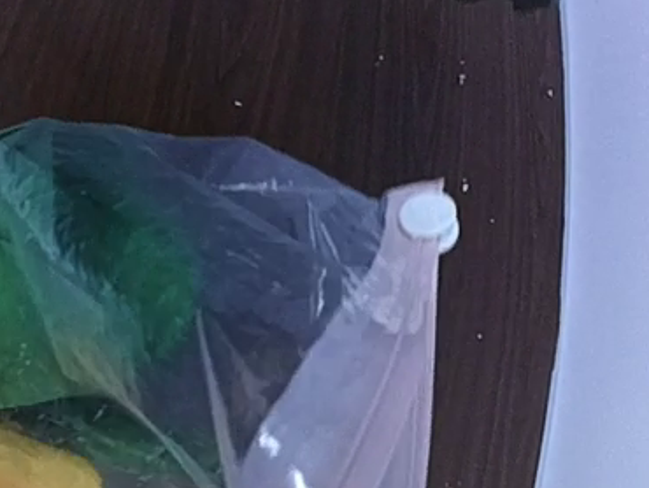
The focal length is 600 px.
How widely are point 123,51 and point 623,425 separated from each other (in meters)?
0.578

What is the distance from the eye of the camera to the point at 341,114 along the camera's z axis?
18.32 inches

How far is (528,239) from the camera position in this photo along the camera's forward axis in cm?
59.8

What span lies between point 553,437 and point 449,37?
442 mm

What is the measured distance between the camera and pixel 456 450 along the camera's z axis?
0.516m

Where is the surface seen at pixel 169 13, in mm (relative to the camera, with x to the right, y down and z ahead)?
(-106, -162, 385)

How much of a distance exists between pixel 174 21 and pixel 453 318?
338mm

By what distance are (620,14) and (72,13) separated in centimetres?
63.9

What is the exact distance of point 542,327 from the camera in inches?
23.78

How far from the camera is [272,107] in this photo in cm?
42.8

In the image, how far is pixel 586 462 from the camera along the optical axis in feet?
1.888

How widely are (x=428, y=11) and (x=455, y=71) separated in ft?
0.208

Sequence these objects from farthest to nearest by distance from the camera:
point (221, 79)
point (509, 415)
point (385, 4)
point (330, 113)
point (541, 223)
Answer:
point (541, 223) → point (509, 415) → point (385, 4) → point (330, 113) → point (221, 79)

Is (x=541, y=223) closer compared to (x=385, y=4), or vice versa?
(x=385, y=4)

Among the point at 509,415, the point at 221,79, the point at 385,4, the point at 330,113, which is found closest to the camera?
the point at 221,79

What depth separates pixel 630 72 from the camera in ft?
2.078

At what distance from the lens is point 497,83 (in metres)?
0.594

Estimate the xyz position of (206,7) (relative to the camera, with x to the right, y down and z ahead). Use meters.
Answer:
(-0.083, -0.171, 0.403)

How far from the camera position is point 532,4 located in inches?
6.94

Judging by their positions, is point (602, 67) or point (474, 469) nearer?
point (474, 469)

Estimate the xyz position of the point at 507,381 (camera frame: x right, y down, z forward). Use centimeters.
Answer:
(18.3, 13.5, 56.3)

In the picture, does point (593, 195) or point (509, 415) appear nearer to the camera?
point (509, 415)

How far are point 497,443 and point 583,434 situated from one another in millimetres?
120
